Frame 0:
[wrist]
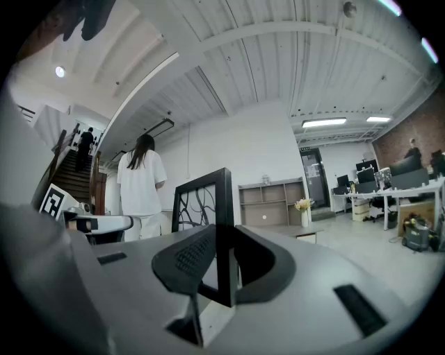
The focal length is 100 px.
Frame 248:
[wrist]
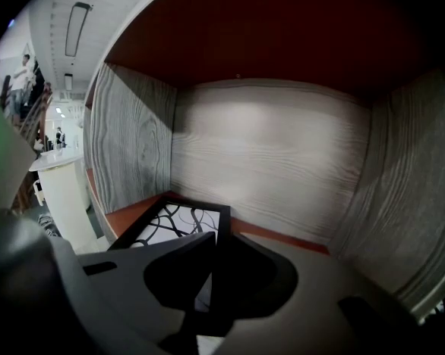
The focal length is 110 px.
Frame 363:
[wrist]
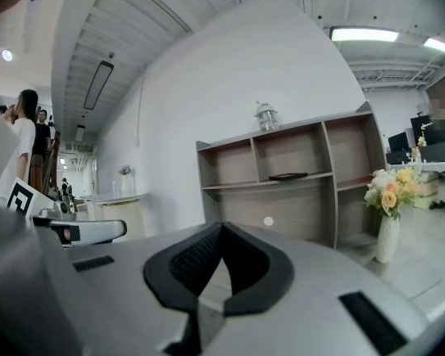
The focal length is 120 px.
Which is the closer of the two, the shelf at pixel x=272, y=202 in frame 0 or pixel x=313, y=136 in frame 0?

the shelf at pixel x=272, y=202 in frame 0

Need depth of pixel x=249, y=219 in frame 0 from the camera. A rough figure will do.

roughly 1.4 meters

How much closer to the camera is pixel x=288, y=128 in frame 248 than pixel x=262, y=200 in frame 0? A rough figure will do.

1.3 meters

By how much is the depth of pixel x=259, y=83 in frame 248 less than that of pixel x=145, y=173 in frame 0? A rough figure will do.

0.7 meters

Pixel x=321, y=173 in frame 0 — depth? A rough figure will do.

roughly 3.0 meters

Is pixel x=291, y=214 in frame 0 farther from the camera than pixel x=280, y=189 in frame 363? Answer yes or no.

yes

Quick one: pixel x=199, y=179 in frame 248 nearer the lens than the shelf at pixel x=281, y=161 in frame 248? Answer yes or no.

no

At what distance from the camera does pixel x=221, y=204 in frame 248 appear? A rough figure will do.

roughly 0.2 meters

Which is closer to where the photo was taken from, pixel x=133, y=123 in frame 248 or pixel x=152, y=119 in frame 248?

pixel x=133, y=123 in frame 248

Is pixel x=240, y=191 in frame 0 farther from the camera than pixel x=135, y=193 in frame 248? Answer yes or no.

yes

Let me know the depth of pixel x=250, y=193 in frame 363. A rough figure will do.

roughly 0.7 meters

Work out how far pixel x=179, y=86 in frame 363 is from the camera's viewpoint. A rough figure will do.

roughly 0.9 meters

